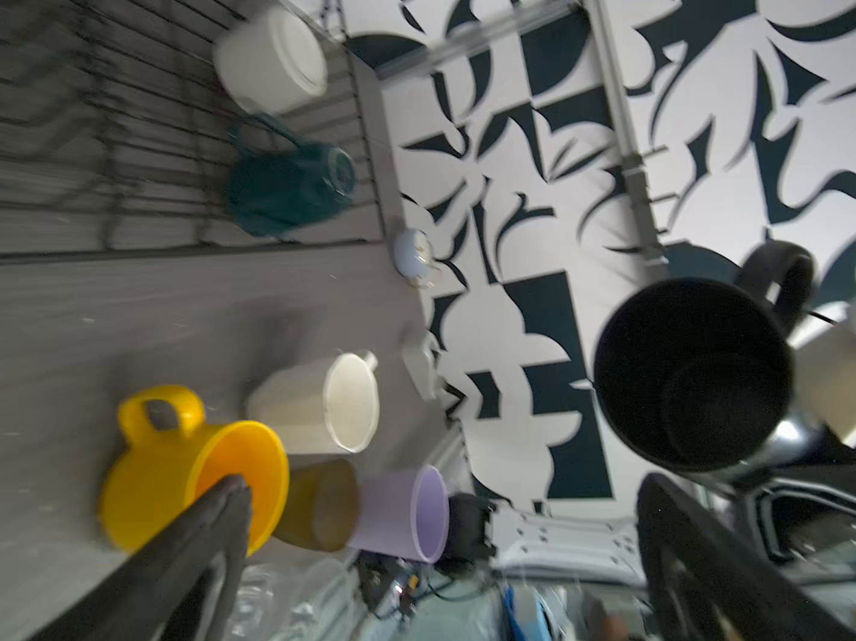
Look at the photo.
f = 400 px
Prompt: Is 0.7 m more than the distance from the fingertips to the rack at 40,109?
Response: yep

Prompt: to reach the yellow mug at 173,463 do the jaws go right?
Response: nope

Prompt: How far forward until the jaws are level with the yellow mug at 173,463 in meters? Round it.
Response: 0.12

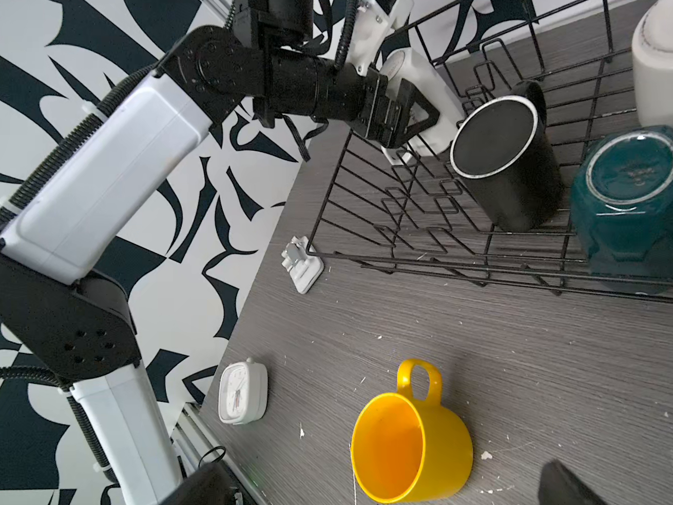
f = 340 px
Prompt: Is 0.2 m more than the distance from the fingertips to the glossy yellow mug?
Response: nope

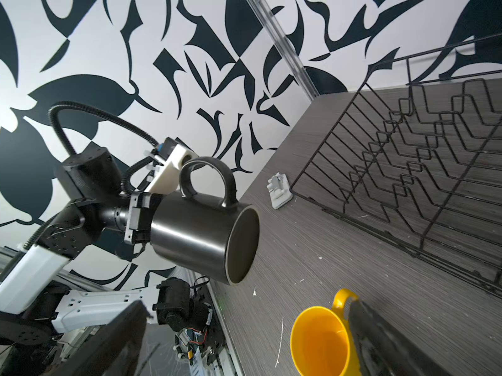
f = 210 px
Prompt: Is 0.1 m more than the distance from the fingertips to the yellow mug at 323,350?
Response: nope

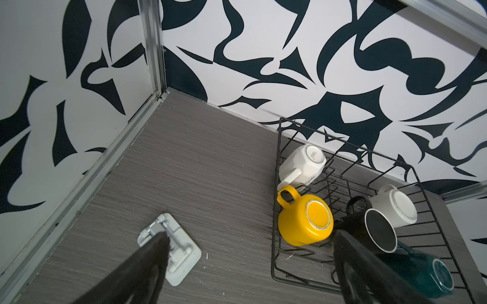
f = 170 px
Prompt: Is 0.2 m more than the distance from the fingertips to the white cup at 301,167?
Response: nope

